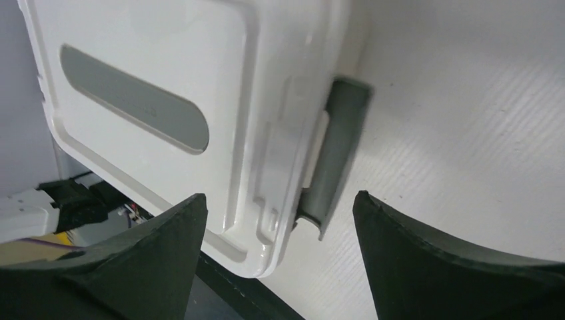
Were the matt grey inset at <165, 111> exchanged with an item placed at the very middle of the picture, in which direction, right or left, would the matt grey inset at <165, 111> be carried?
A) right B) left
A)
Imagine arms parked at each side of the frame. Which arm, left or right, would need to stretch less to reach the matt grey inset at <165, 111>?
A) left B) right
A)
